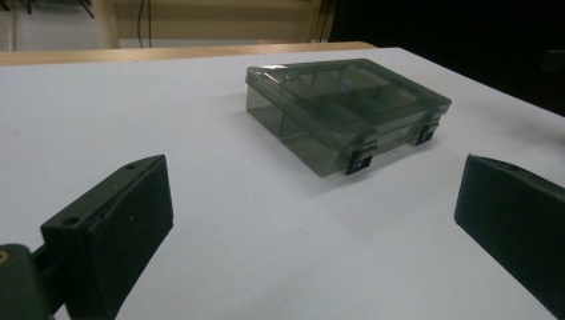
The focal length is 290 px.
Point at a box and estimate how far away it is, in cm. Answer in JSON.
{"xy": [344, 110], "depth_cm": 26.5}
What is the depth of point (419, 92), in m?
0.338
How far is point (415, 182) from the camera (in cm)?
27.1
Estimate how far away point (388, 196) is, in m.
0.247
